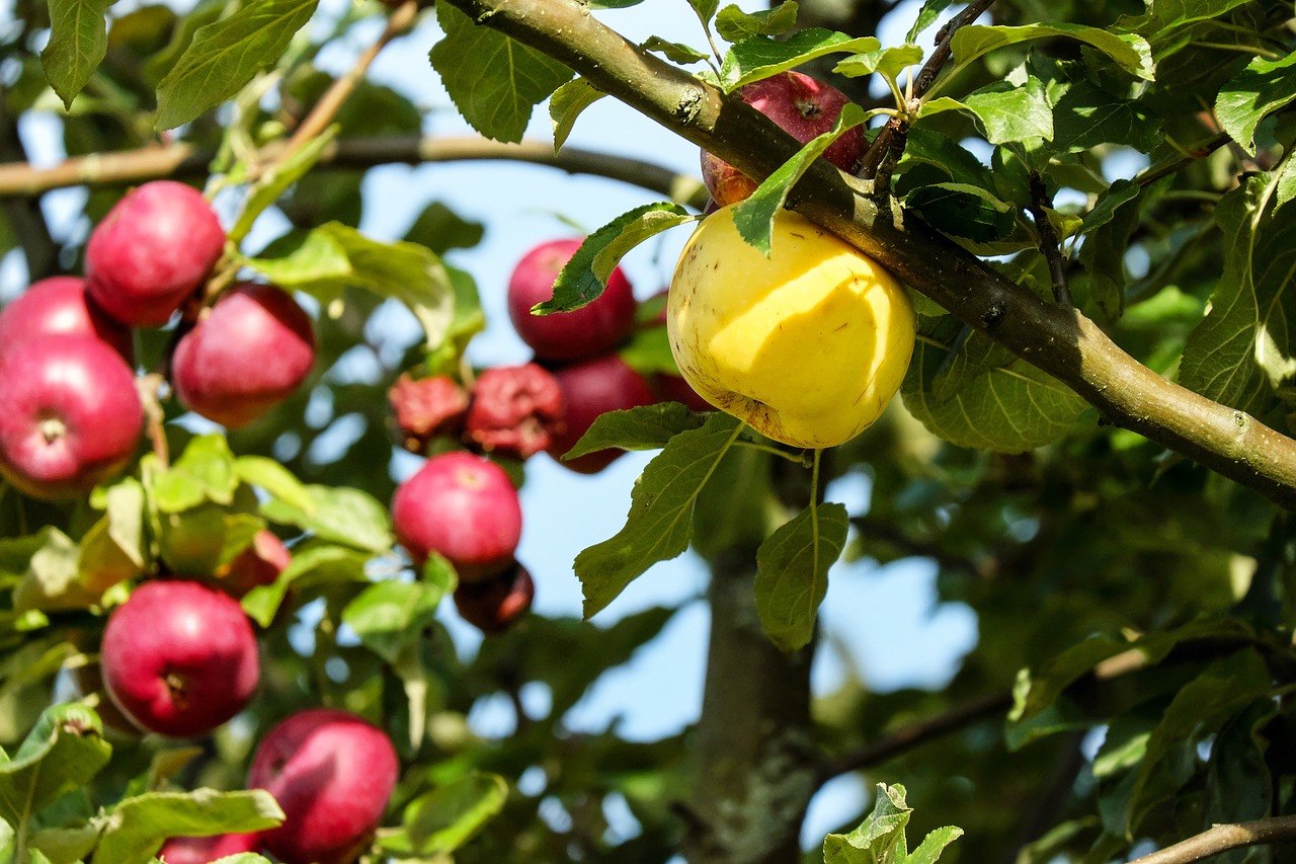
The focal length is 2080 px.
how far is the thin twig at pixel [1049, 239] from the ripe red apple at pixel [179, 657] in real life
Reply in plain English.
In the real scene, the ripe red apple at pixel [179, 657] and the thin twig at pixel [1049, 239] are separated by 13.9 inches, point to point.

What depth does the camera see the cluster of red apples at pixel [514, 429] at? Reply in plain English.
In camera coordinates, the cluster of red apples at pixel [514, 429] has a depth of 32.3 inches.

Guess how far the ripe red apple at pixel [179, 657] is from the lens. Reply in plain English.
The ripe red apple at pixel [179, 657] appears at a camera distance of 29.4 inches.

